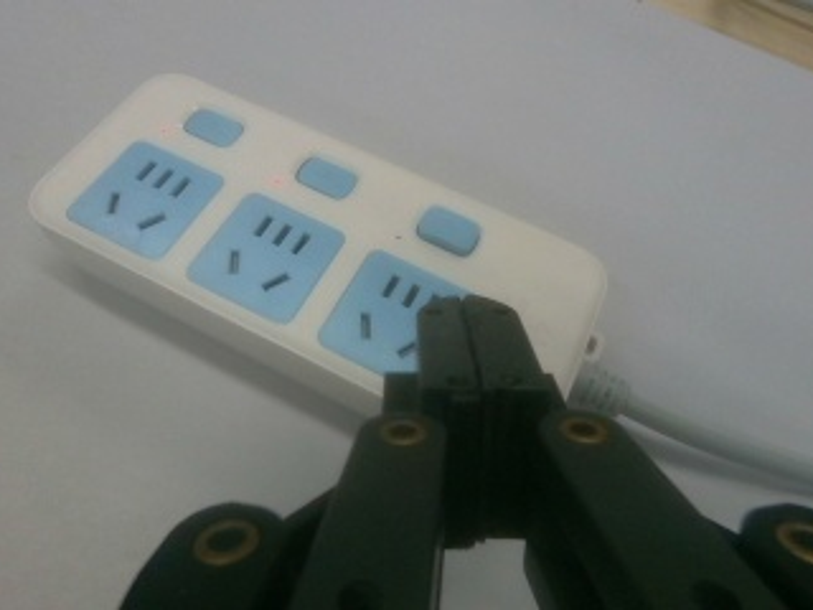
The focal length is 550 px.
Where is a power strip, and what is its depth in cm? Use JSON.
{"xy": [285, 240], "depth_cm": 16.1}
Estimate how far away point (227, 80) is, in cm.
22.7
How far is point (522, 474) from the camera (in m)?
0.081
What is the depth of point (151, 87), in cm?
18.5
